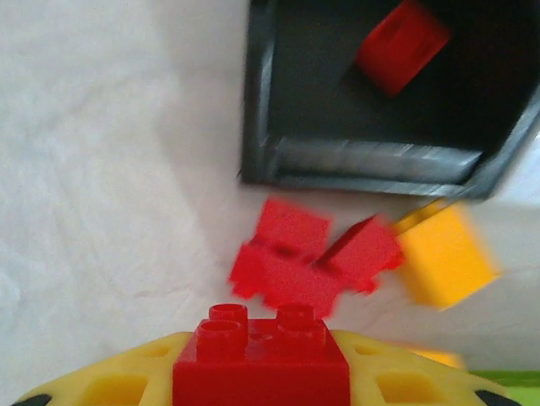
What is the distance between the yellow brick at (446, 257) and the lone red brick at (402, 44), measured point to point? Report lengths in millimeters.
Roughly 110 millimeters

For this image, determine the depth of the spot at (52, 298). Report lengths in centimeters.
Roughly 18.1 centimeters

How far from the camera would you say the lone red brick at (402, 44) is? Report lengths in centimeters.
Roughly 19.9 centimeters

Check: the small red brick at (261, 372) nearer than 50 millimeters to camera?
No

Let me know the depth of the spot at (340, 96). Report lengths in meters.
Roughly 0.214 meters

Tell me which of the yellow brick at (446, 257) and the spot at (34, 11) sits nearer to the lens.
The yellow brick at (446, 257)

